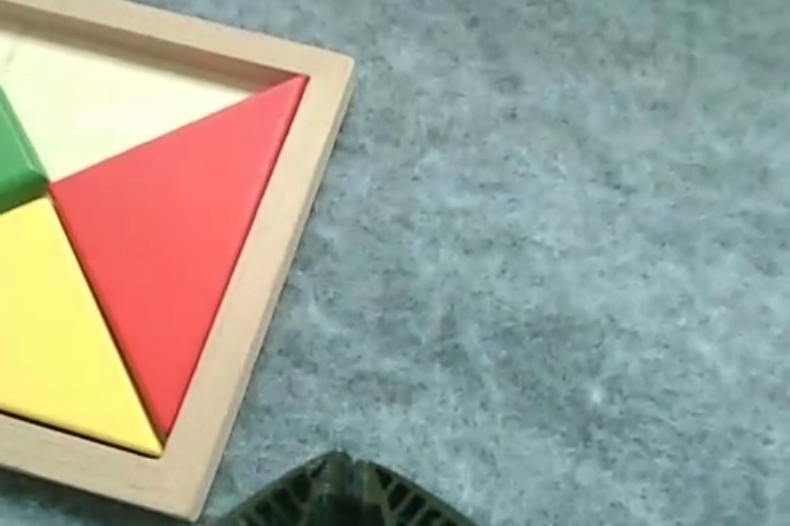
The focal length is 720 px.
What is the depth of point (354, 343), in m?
0.17
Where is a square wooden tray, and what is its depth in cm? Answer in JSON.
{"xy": [127, 71], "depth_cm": 19.0}
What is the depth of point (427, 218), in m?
0.18
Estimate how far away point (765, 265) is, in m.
0.18
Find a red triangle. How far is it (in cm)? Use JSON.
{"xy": [159, 217], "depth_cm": 16.6}
